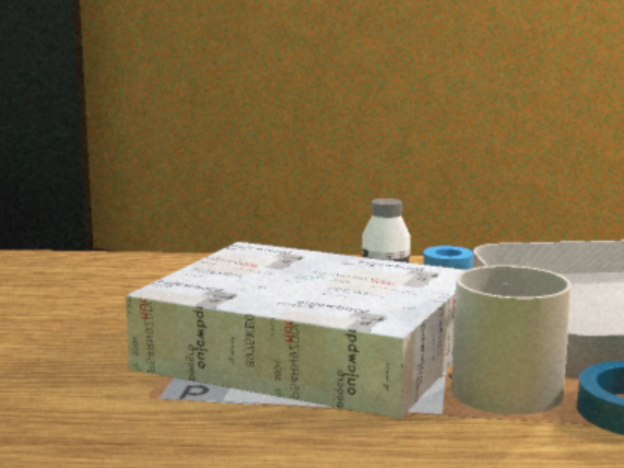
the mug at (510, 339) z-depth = 835 mm
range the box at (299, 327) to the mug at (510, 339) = 164 mm
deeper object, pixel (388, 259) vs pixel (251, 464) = pixel (388, 259)
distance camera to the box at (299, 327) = 860 mm
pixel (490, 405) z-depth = 853 mm
